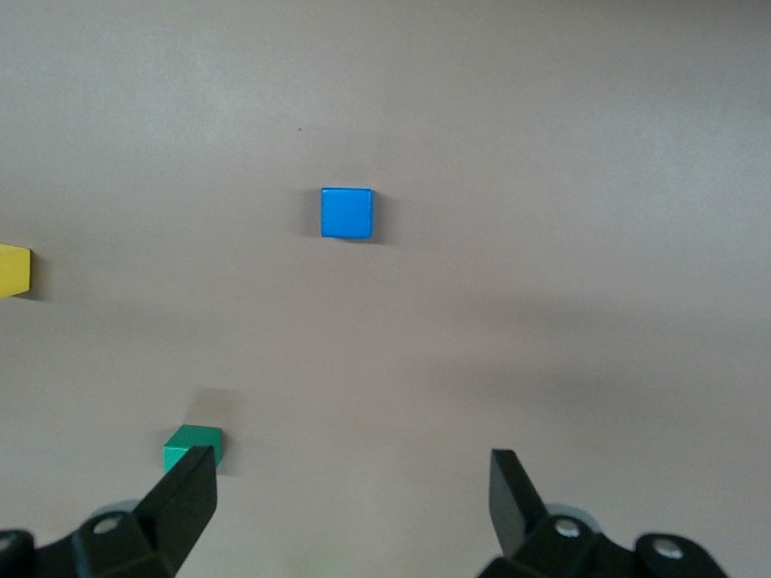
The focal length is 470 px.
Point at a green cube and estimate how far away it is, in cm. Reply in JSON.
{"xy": [188, 436], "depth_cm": 55.8}
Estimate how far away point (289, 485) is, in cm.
59.7
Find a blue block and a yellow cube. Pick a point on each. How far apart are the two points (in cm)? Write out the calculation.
Blue block: at (346, 207), depth ~ 46.3 cm
Yellow cube: at (15, 258), depth ~ 50.8 cm
Offset across the image ~ 37.2 cm
Depth offset = 50.8 - 46.3 = 4.5 cm
Total distance = sqrt(offset across the image**2 + depth offset**2) = sqrt(37.2**2 + 4.5**2) = 37.5 cm
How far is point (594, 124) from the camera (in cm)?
49.5
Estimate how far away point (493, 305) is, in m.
0.541
